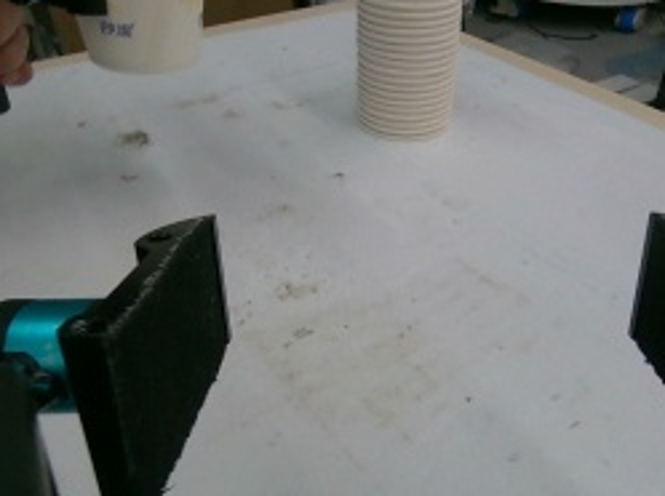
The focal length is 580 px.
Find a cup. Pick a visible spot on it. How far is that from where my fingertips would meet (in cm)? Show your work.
Where the fingertips would meet: pixel (430, 315), depth ~ 11.2 cm
Cup: pixel (142, 38), depth ~ 25.8 cm
Ahead = object depth - fingertip depth = 25.8 - 11.2 = 14.6 cm
Right of the fingertips ~ -11.7 cm
Down from the fingertips ~ -11.5 cm
Distance = sqrt(ahead**2 + right**2 + down**2) = sqrt(14.6**2 + (-11.7)**2 + (-11.5)**2) = 22.0 cm
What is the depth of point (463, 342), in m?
0.273
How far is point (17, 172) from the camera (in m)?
0.377
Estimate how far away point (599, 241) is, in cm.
33.5
